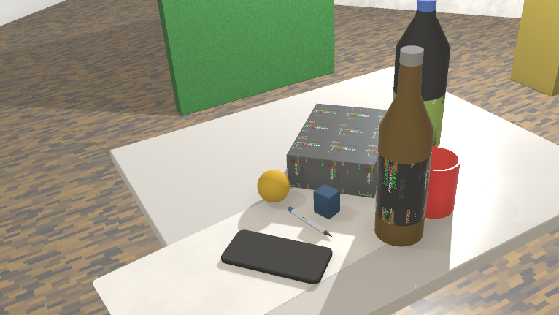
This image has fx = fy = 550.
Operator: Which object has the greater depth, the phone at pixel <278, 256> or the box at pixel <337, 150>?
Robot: the box
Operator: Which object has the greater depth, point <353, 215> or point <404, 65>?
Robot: point <353, 215>
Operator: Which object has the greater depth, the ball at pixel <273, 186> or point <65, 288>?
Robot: point <65, 288>
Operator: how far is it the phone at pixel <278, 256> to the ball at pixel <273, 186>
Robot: about 140 mm
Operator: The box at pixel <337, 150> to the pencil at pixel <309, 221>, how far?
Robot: about 145 mm
